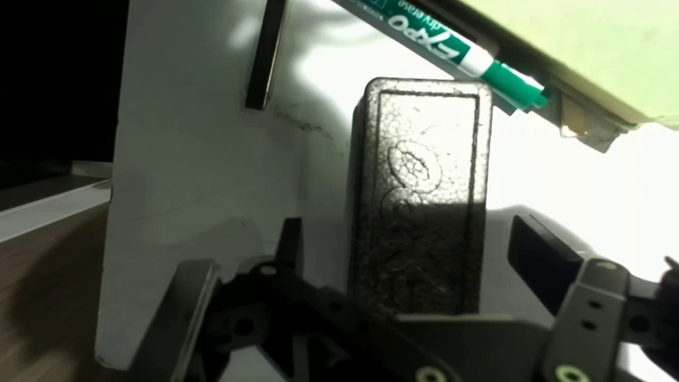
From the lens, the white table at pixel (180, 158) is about 7.6 inches away.
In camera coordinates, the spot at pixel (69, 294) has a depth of 21.2 inches.
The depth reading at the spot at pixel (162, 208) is 7.7 inches.
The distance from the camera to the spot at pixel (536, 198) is 6.6 inches.
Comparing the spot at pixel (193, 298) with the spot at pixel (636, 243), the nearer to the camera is the spot at pixel (193, 298).
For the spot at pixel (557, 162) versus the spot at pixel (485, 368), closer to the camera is the spot at pixel (485, 368).
